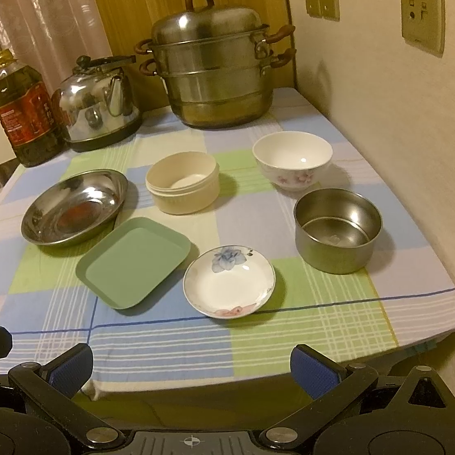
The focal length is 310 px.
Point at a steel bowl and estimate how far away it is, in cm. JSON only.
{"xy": [336, 229], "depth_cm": 38.0}
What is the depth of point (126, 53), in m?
0.688
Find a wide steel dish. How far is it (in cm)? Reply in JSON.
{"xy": [75, 208], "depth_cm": 55.2}
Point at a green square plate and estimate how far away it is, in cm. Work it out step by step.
Location: (133, 263)
Edge pixels: (95, 295), (167, 226)
Size in the image = sqrt((167 - 95)**2 + (295 - 226)**2) = 100 px
Physical size ~ 13.9 cm
Depth = focal length * physical size / size in the image = 310 * 13.9 / 100 = 43.1 cm
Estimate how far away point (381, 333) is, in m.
0.278
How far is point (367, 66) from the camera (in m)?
0.372
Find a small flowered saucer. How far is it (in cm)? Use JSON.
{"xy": [229, 281], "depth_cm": 36.5}
